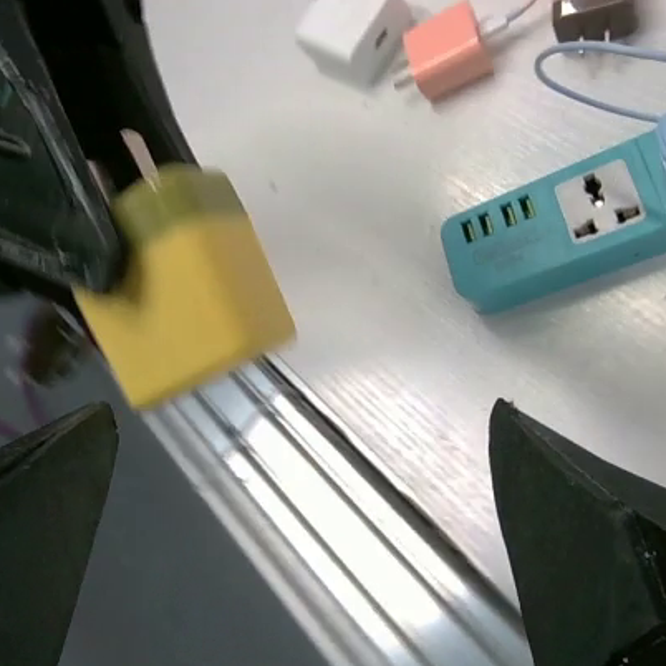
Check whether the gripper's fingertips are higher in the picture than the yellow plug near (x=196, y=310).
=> No.
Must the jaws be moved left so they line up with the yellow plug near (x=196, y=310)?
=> Yes.
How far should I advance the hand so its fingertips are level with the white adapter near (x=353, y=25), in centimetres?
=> 33.3 centimetres.
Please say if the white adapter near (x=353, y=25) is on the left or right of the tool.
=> Right.
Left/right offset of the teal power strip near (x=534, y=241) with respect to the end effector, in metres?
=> Right by 0.108 metres.
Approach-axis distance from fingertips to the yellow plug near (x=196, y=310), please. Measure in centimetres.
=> 0.9 centimetres.
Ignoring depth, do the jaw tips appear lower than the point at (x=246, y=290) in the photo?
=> Yes.
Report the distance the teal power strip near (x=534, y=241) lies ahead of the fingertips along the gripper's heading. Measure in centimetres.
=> 16.1 centimetres.
